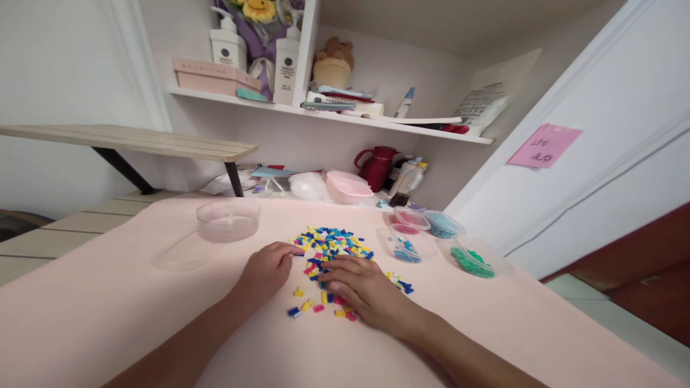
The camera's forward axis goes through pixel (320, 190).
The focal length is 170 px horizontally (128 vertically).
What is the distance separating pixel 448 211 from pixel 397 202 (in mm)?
161

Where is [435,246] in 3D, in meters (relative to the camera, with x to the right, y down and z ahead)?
(0.292, 0.190, 0.434)

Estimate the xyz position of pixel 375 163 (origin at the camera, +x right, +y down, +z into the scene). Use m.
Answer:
(0.245, -0.162, 0.768)

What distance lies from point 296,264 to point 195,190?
44.5 cm

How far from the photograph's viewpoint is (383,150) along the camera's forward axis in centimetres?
73.2

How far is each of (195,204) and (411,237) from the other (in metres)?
0.54

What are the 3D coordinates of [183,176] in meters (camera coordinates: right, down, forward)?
(-0.399, -0.055, 0.497)

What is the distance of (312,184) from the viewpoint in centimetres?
62.7

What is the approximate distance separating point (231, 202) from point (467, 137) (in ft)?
2.23

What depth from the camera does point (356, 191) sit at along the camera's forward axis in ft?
1.94

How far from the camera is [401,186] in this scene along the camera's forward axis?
724 mm

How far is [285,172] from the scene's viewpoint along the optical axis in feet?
2.71

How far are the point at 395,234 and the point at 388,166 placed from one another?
1.485 ft

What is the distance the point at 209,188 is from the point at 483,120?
33.70 inches

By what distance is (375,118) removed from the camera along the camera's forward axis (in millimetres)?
443

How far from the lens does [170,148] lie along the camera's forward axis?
0.920ft

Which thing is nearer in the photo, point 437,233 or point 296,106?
point 296,106

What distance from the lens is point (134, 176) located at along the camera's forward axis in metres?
0.43

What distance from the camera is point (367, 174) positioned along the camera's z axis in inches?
30.98

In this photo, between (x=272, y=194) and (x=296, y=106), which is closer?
(x=296, y=106)
